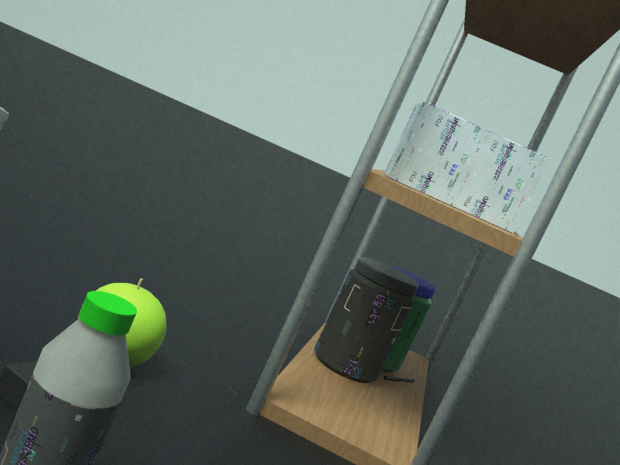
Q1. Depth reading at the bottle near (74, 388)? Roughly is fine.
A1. 407 mm

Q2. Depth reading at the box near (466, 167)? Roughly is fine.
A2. 686 mm

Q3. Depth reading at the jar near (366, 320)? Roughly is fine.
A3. 840 mm

